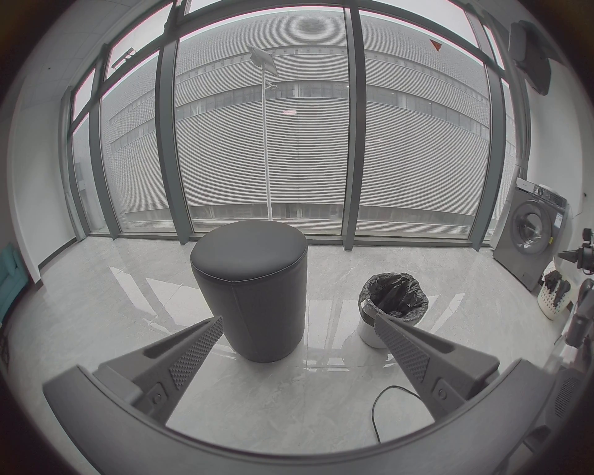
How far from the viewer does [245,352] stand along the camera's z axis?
47.5cm

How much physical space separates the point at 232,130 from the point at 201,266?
112.3 centimetres

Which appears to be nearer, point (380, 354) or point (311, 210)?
point (380, 354)

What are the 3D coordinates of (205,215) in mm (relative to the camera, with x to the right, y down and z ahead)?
(-830, -202, 1325)

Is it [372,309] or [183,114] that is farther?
[183,114]

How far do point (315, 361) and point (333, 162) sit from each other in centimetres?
118.1

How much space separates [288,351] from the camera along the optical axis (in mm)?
528

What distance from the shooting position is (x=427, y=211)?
45.09 inches

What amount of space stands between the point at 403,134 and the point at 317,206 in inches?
34.02

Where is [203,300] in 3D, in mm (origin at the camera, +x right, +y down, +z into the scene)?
(-513, 341, 770)

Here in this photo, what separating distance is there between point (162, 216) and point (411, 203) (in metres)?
2.335

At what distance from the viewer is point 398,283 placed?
561 mm

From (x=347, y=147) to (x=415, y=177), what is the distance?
59.8 cm

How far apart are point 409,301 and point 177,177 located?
5.855 ft

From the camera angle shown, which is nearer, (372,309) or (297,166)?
(372,309)

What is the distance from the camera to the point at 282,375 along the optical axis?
18.91 inches

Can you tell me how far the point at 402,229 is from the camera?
1.242m

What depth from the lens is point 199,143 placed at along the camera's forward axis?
1.047 metres

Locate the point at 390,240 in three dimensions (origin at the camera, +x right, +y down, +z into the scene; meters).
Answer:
(0.788, 0.018, 1.234)

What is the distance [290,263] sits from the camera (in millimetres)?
374

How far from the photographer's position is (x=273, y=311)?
1.250 ft
